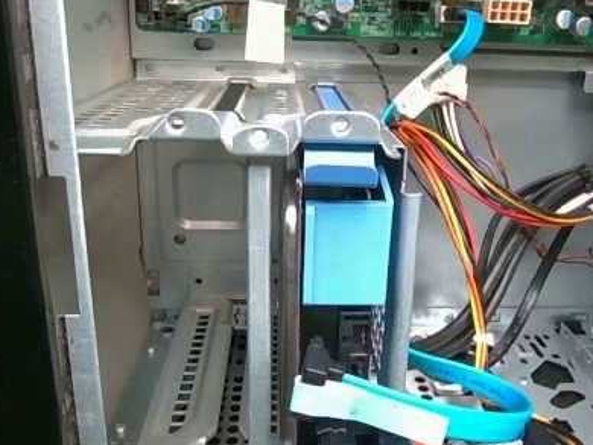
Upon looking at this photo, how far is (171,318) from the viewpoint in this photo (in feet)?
1.002

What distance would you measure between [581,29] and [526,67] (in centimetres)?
3.0

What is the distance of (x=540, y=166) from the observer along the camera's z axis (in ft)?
0.986

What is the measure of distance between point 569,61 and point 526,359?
148 millimetres

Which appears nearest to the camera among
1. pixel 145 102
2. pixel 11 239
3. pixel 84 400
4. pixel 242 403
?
pixel 11 239

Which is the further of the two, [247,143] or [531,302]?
[531,302]

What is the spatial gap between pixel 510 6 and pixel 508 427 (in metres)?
0.175

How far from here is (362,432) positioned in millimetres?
148

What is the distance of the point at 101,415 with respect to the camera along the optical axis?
14.8 centimetres

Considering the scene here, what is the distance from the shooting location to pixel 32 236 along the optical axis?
124 mm

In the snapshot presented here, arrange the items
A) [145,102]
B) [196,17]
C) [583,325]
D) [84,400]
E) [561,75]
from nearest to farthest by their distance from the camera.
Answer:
[84,400]
[145,102]
[196,17]
[561,75]
[583,325]

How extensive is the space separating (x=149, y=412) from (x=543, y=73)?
9.11 inches

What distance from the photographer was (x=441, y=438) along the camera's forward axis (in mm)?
138

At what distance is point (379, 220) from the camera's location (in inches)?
5.65

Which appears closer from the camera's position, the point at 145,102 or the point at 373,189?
the point at 373,189

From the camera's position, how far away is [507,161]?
29.9 cm

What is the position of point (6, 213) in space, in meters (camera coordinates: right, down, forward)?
(-0.058, -0.002, 0.122)

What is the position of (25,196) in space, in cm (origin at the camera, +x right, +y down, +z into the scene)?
(-5.4, -0.5, 12.1)

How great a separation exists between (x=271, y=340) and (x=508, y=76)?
0.638 feet

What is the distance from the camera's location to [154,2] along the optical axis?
256 millimetres

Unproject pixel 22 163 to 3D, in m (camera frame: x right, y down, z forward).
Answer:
(-0.054, -0.012, 0.119)

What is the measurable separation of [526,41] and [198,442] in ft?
0.714

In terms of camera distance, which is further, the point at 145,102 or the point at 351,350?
the point at 145,102
